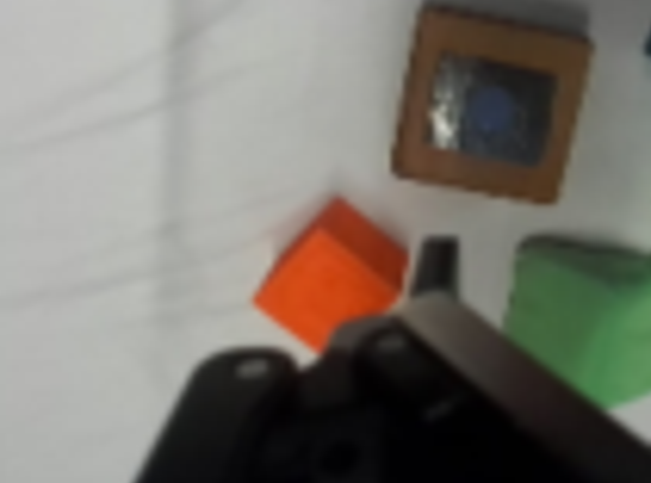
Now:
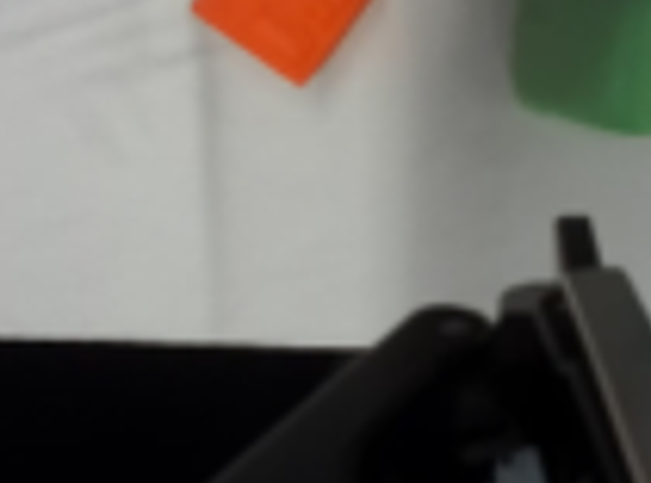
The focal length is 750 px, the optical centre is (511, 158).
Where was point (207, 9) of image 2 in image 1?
[265, 301]
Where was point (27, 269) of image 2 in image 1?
[70, 471]
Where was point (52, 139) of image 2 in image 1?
[110, 367]
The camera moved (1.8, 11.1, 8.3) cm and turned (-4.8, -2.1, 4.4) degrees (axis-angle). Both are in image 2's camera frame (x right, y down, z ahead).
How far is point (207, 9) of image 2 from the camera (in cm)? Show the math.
In image 1: (265, 301)
Lens distortion: small
With the camera's turn undone = (265, 301) rotated by (4.8, 2.1, -4.4) degrees = (307, 252)
Shift in y = 252 - 9 = 243 px
Pixels from centre = 252 - 158 = 94 px
Depth = (focal length × move down - pixels from centre × move ahead) / shift = (750 × 11.1 - 94 × 8.3) / 243 = (8325 - 780.2) / 243 = 7544.8 / 243 = 31.0 cm
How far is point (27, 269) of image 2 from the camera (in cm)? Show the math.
In image 1: (70, 471)
Lens distortion: small
With the camera's turn undone = (70, 471) rotated by (4.8, 2.1, -4.4) degrees = (141, 424)
Shift in y = 424 - 269 = 155 px
Pixels from centre = 424 - 158 = 266 px
Depth = (focal length × move down - pixels from centre × move ahead) / shift = (750 × 11.1 - 266 × 8.3) / 155 = (8325 - 2207.8) / 155 = 6117.2 / 155 = 39.5 cm
